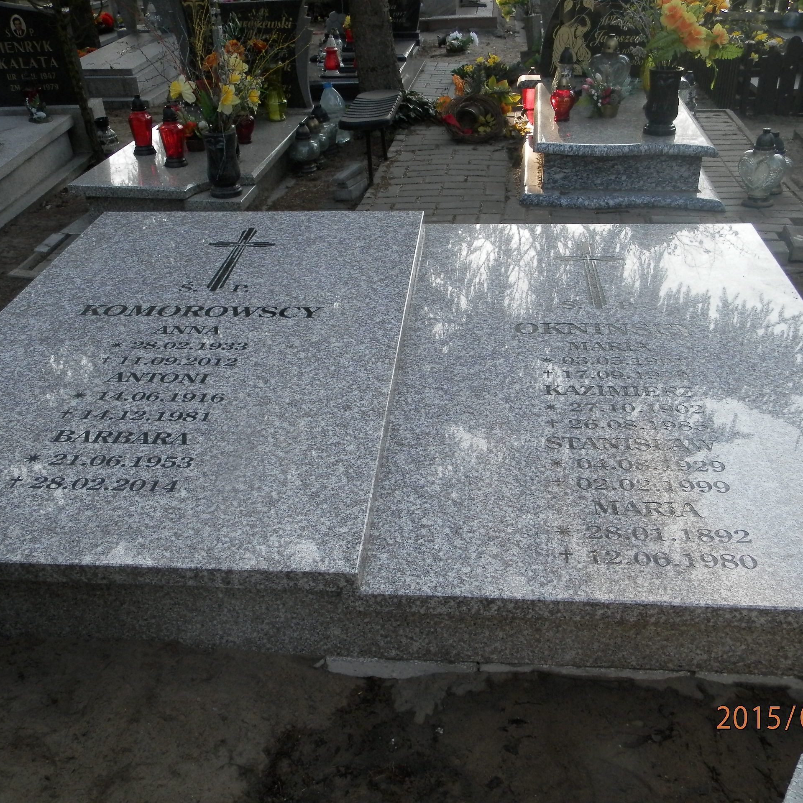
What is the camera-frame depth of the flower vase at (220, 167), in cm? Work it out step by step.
Edges: (219, 132), (227, 198)
Physical span across the view ≈ 28.4 cm
Span in pixels = √((227 - 219)² + (198 - 132)²) = 66 px
Focal length ≈ 870 px
Distance from the camera = focal length × physical span / span in pixels = 870 × 28.4 / 66 = 374.4 cm
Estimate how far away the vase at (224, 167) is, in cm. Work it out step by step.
Edges: (219, 132), (227, 198)
Physical span across the view ≈ 28.3 cm
Span in pixels = √((227 - 219)² + (198 - 132)²) = 66 px
Distance from the camera = focal length × physical span / span in pixels = 870 × 28.3 / 66 = 373.0 cm
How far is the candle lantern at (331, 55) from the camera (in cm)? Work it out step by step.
Edges: (333, 35), (331, 72)
Physical span across the view ≈ 23.9 cm
Span in pixels = √((333 - 331)² + (72 - 35)²) = 37 px
Distance from the camera = focal length × physical span / span in pixels = 870 × 23.9 / 37 = 562.0 cm
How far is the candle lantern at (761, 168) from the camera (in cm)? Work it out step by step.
Edges: (777, 133), (749, 207)
Physical span across the view ≈ 34.4 cm
Span in pixels = √((777 - 749)² + (207 - 133)²) = 79 px
Distance from the camera = focal length × physical span / span in pixels = 870 × 34.4 / 79 = 378.8 cm
